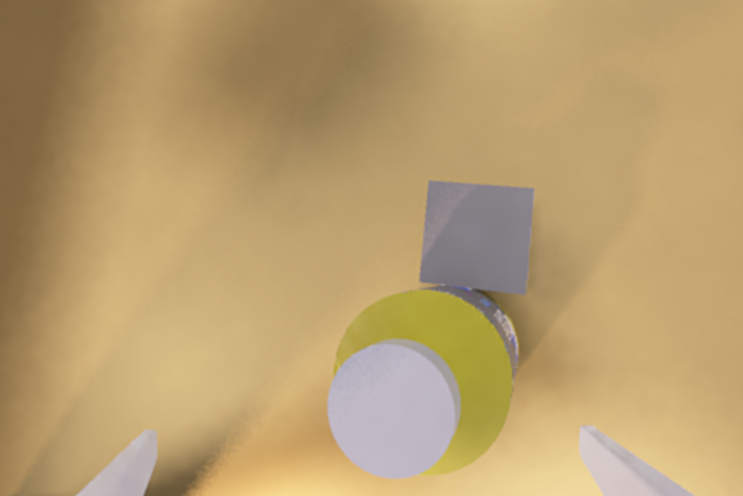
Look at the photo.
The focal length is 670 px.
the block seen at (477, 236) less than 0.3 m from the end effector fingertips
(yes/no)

yes

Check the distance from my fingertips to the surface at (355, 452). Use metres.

approximately 0.009 m

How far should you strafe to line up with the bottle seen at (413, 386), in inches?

right 0.4 in

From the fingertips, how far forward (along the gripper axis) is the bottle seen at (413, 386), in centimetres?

approximately 0.6 cm

